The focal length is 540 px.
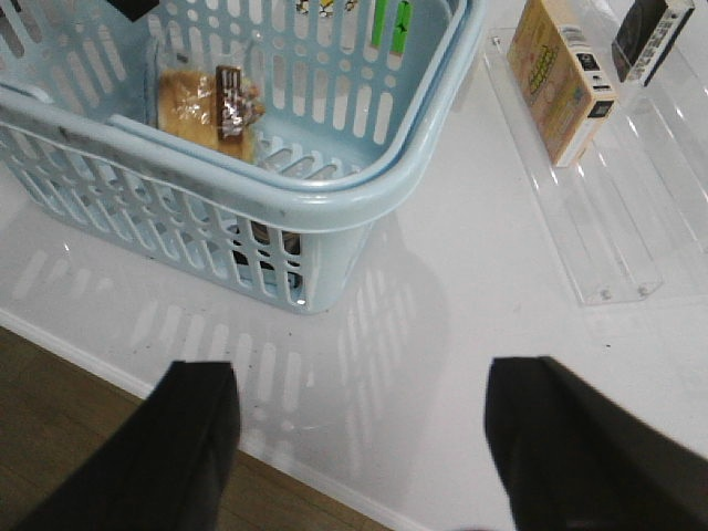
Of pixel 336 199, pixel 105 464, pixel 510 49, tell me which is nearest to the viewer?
pixel 105 464

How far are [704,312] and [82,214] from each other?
19.14 inches

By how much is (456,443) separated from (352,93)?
0.903 ft

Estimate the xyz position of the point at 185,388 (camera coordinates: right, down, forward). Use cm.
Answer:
(-2.9, 2.4, 9.8)

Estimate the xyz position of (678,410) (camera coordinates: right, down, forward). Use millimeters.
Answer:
(236, 114, 395)

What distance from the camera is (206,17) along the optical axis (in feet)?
1.445

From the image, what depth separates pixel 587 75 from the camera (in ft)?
1.476

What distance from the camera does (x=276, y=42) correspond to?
0.433m

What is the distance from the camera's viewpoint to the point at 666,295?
0.447 meters

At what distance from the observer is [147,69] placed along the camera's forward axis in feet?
1.623

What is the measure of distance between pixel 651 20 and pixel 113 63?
0.439 m

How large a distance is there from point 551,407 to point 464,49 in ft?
0.827

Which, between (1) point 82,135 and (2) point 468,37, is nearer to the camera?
(1) point 82,135

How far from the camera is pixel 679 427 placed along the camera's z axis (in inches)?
15.27

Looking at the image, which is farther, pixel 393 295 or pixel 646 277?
pixel 646 277

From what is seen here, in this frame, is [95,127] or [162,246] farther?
[162,246]

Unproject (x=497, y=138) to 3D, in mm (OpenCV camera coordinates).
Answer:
(141, -110, 526)

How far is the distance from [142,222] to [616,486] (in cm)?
36.4

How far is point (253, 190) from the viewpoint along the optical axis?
0.237 metres

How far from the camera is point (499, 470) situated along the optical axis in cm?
10.8

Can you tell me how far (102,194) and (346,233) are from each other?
0.166 meters

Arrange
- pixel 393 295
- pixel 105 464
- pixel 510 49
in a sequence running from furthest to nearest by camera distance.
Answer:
pixel 510 49 → pixel 393 295 → pixel 105 464

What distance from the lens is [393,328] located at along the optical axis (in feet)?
1.349
